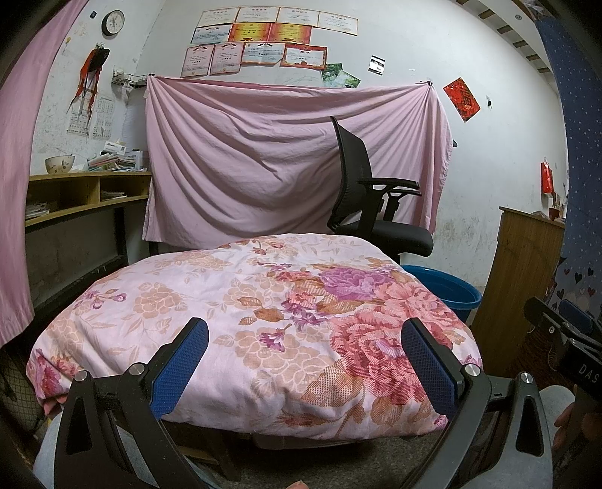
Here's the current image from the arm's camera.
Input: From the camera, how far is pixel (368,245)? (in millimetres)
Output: Maybe 554 mm.
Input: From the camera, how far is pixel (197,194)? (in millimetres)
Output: Maybe 1162 mm.
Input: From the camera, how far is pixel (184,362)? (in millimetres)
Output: Maybe 83 mm.
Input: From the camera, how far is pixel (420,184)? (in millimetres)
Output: Maybe 1323 mm.
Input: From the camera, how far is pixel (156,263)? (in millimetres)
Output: Maybe 358 mm.
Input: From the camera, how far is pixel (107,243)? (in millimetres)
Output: Maybe 1111 mm.
